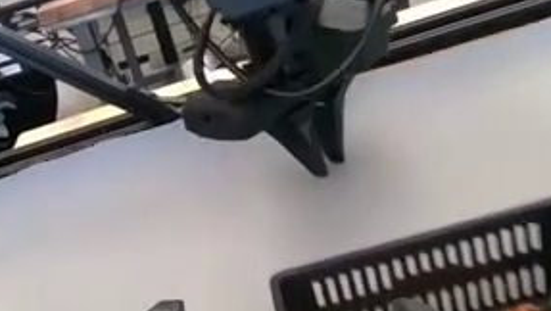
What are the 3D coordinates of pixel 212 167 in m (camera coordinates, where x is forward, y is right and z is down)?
(0.578, -0.060, 0.012)

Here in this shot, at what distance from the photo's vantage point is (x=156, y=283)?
0.431 m

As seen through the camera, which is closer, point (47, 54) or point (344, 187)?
point (344, 187)

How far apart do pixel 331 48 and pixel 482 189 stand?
14.2 centimetres

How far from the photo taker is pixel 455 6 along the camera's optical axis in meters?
0.783

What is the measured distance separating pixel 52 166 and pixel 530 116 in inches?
19.11

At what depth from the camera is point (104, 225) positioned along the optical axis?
0.528 meters

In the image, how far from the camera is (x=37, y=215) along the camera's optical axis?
580 millimetres

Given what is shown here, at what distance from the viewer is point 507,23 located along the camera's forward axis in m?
0.708

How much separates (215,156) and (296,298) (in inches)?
12.21

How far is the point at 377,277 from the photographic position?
0.304 metres

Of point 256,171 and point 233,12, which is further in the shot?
point 256,171

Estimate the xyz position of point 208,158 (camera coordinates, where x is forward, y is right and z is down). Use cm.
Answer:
(59.9, -6.5, 0.4)

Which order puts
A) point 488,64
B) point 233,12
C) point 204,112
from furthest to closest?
point 488,64, point 204,112, point 233,12

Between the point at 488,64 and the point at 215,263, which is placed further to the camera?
the point at 488,64

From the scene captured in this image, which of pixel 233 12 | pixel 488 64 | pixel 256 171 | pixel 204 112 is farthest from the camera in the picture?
pixel 488 64

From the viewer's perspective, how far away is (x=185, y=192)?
1.794 feet

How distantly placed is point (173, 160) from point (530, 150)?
1.058ft

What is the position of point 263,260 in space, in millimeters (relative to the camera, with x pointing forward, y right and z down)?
(426, -9, 72)

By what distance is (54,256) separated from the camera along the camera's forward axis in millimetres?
502

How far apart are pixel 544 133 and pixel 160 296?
0.309 m

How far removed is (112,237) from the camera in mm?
508

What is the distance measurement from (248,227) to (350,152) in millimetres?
122
